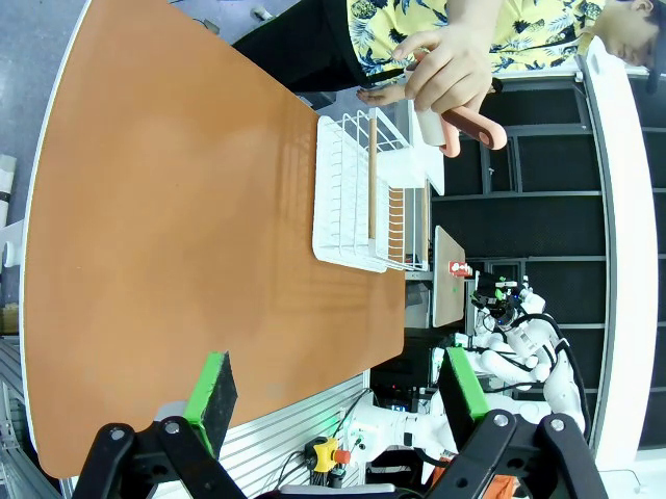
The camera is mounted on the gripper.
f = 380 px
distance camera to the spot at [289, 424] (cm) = 80.8
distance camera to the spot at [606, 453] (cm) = 341.7
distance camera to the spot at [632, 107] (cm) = 362.2
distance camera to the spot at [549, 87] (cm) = 448.5
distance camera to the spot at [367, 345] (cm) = 99.4
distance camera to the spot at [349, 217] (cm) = 87.5
